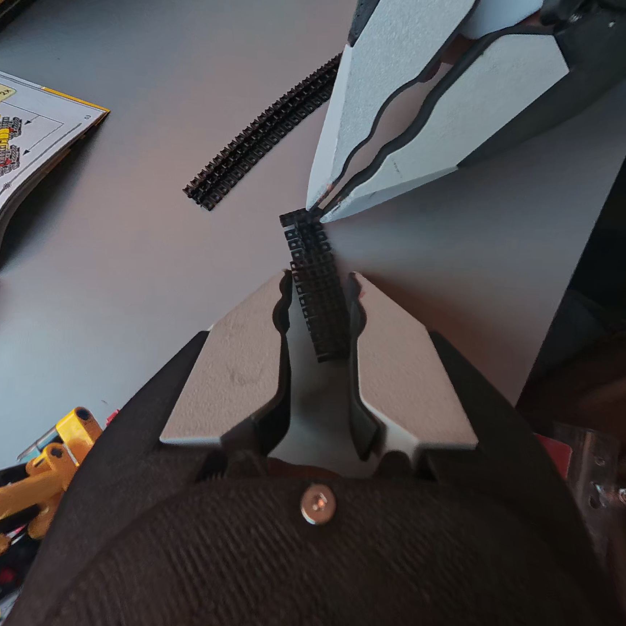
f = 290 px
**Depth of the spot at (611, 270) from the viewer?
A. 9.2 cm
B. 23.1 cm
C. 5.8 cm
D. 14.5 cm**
B. 23.1 cm

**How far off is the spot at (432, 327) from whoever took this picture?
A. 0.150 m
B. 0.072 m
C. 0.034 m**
A. 0.150 m

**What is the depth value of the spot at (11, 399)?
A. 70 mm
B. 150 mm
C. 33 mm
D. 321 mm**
B. 150 mm

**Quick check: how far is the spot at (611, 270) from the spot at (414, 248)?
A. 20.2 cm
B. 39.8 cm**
A. 20.2 cm

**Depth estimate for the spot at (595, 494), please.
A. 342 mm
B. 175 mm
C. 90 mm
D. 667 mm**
B. 175 mm

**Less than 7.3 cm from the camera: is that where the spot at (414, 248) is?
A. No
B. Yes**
A. No

